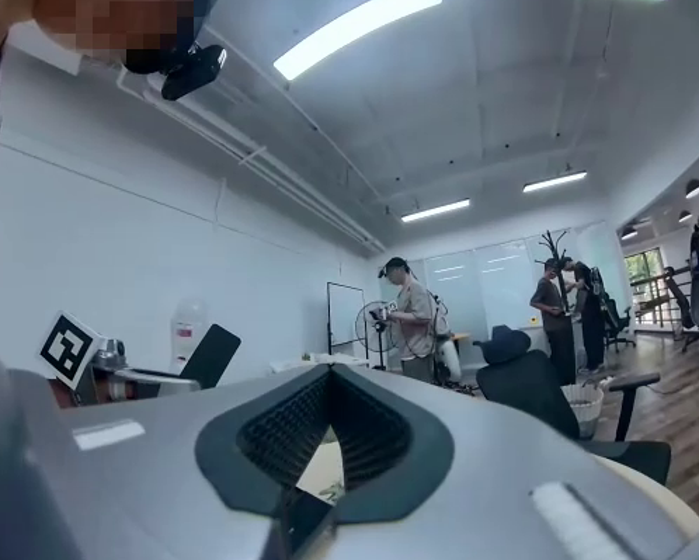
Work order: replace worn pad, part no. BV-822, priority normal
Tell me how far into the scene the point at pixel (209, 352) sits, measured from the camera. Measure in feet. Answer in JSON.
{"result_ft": 0.7}
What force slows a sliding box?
Friction
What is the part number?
The part number is BV-822.
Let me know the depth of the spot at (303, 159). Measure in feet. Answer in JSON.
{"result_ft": 9.7}
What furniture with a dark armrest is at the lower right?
Chair
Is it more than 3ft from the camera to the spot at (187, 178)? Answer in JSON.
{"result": true}
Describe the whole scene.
A dark, ridged gripper fills the foreground of a bright room with white walls and long ceiling lights. One person stands near a fan in the middle, and two more stand together on the right by a black coat rack. There is an office chair, a white basket and a black-and-white square marker on the left.
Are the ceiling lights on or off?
On
